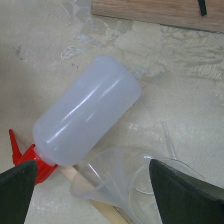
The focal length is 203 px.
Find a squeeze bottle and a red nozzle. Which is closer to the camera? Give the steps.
Squeeze bottle: at (88, 110), depth: about 18.0 cm
Red nozzle: at (17, 156), depth: about 21.5 cm
Comparison: 18.0 < 21.5
Closer: squeeze bottle
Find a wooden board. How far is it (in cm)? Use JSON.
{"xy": [192, 14], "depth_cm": 21.6}
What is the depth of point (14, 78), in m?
0.240
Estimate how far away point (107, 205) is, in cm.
21.2
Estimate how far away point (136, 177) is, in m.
0.224
